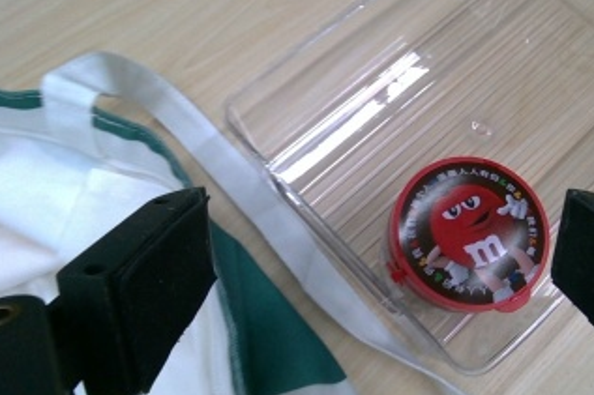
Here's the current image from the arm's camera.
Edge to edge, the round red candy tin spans 65 mm.
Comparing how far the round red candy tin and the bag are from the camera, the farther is the bag.
